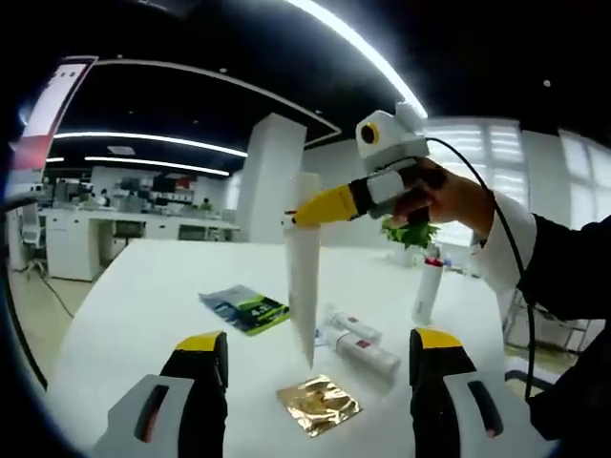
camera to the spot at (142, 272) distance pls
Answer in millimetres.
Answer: About 360 mm
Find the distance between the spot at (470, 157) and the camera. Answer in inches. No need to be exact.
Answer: About 73 in
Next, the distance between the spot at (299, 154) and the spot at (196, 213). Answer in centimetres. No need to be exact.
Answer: About 277 cm
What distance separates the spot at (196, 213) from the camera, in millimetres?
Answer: About 4043 mm
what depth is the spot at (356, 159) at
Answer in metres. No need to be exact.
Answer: About 3.16 m
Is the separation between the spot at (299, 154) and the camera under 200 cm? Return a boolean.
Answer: False
